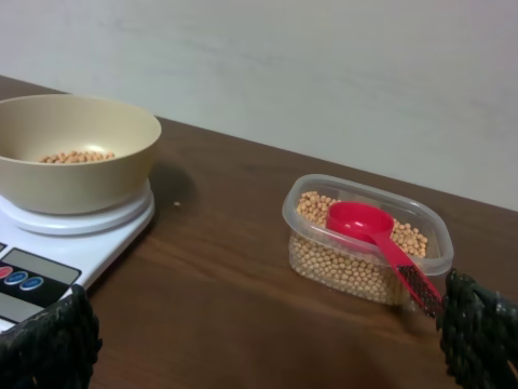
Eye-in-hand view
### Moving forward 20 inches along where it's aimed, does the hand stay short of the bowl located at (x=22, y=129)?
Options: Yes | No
No

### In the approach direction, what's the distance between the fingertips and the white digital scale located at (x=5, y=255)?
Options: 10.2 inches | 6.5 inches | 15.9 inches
6.5 inches

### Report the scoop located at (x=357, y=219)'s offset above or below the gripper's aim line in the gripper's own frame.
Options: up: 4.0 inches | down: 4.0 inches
down: 4.0 inches

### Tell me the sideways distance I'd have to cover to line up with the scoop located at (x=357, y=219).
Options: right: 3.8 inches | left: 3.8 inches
right: 3.8 inches

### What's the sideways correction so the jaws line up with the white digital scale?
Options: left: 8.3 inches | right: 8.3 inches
left: 8.3 inches

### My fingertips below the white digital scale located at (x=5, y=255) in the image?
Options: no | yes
yes

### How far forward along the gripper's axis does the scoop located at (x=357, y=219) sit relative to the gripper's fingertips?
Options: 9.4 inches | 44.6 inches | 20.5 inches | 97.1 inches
9.4 inches

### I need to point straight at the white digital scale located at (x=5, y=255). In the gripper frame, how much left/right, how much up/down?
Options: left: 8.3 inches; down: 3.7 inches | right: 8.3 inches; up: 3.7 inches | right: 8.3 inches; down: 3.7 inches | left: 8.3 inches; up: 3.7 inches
left: 8.3 inches; down: 3.7 inches

